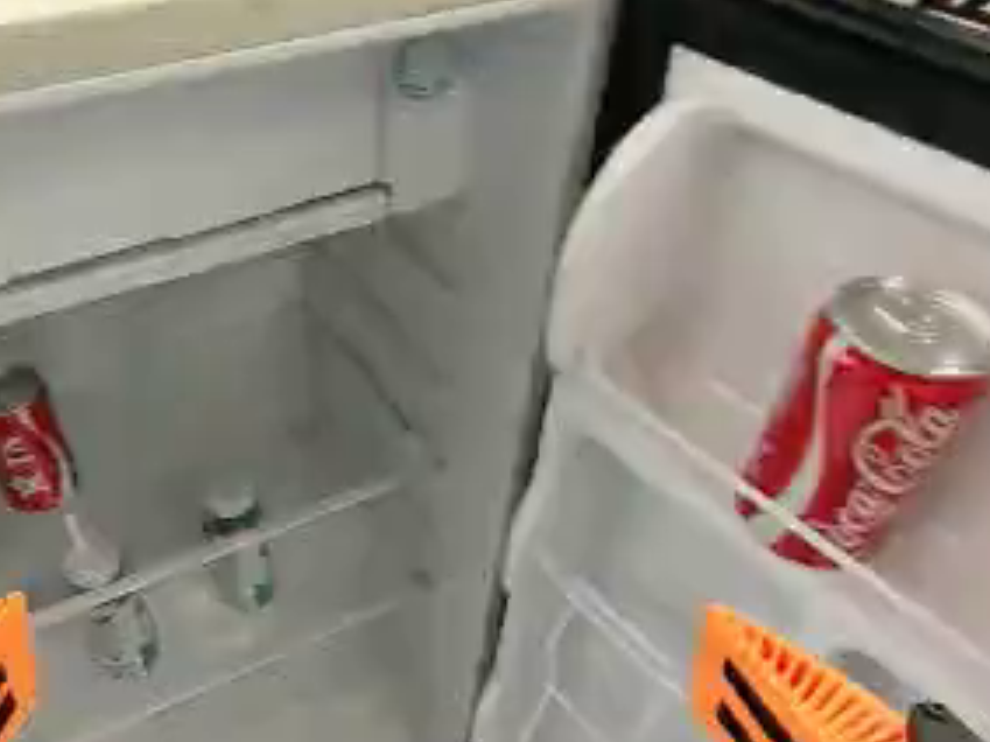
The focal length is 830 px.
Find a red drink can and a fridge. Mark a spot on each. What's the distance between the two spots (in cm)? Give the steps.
Red drink can: at (897, 358), depth: about 26.9 cm
Fridge: at (432, 229), depth: about 54.5 cm
Offset across the image: about 17.3 cm
Depth offset = 54.5 - 26.9 = 27.6 cm
Straight-line distance = sqrt(offset across the image^2 + depth offset^2) = sqrt(17.3^2 + 27.6^2) = 32.6 cm
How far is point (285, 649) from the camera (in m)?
0.751
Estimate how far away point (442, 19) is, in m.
0.329
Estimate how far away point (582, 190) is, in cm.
41.7
